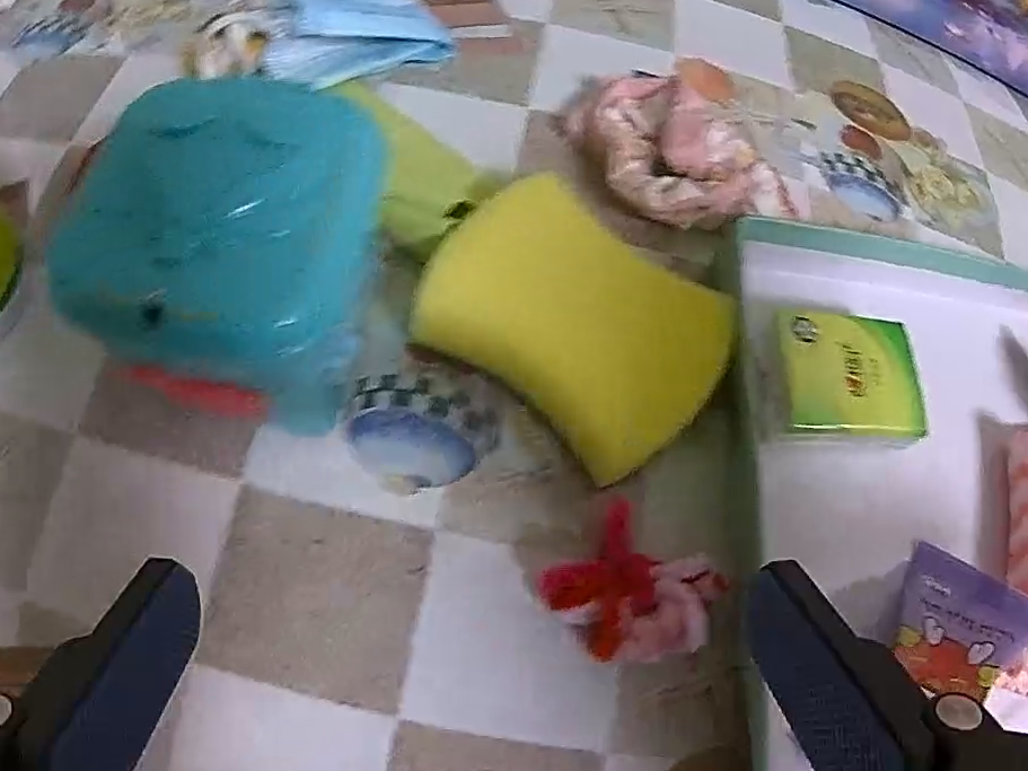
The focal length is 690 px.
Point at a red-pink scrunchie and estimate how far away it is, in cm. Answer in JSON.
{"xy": [630, 594], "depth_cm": 19.4}
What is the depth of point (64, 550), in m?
0.201
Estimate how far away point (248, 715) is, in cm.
18.8
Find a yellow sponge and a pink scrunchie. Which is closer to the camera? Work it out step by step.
Yellow sponge: pixel (573, 321), depth ≈ 21.3 cm
Pink scrunchie: pixel (660, 140), depth ≈ 25.8 cm
Comparison: 21.3 < 25.8
Closer to the camera: yellow sponge
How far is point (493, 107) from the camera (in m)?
0.285
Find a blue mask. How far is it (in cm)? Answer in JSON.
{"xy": [357, 17], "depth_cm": 25.3}
